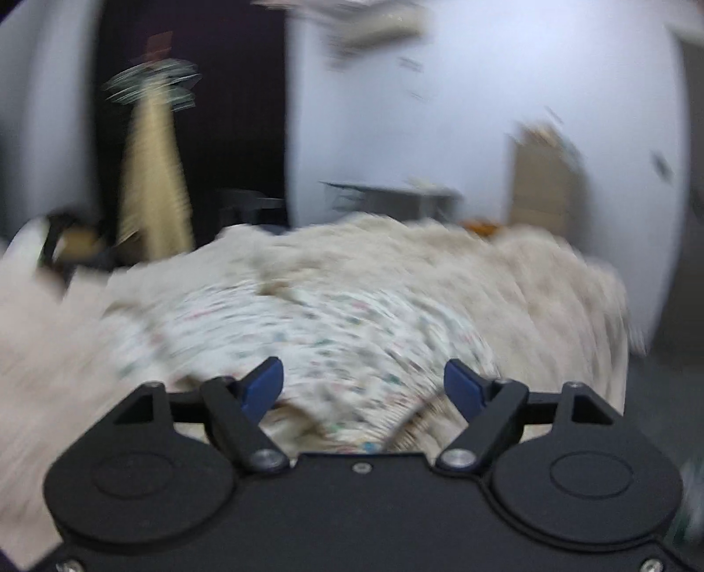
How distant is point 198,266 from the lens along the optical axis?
1.05 metres

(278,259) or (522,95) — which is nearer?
(278,259)

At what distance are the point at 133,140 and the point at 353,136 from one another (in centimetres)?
199.3

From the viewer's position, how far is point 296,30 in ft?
7.55

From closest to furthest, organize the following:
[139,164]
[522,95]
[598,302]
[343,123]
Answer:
[598,302] < [139,164] < [522,95] < [343,123]

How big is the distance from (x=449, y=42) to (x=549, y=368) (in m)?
2.58

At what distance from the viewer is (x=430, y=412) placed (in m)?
0.29

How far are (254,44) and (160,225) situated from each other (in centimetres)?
161.4

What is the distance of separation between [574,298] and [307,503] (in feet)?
2.30

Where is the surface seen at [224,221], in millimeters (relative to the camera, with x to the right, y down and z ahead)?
(-885, -449, 1937)

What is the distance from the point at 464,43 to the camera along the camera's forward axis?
1851mm

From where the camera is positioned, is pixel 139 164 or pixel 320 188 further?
pixel 320 188

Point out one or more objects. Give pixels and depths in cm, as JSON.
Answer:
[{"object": "cream blanket", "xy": [506, 282], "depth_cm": 67.2}, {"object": "beige hanging cloth", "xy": [154, 176], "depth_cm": 135.5}, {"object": "dark rack", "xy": [387, 200], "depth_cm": 242.0}]

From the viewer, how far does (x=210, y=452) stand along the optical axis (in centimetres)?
5.4

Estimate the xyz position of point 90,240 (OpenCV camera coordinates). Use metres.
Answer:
(-1.371, -0.260, 1.214)

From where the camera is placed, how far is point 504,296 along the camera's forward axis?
0.60 m

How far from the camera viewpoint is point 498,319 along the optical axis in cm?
50.2

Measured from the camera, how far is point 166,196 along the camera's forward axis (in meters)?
1.43
